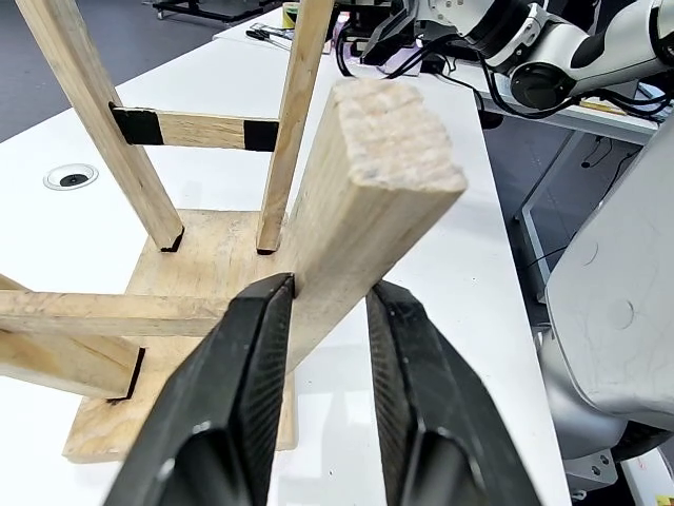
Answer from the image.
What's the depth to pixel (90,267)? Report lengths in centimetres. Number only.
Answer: 28.0
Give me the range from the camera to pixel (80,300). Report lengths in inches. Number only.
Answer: 4.8
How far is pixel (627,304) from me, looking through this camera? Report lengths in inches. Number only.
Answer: 9.4
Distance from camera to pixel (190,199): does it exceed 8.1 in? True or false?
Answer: True
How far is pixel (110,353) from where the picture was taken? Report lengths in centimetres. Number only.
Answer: 18.3
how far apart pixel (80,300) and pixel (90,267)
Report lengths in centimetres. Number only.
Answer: 19.8
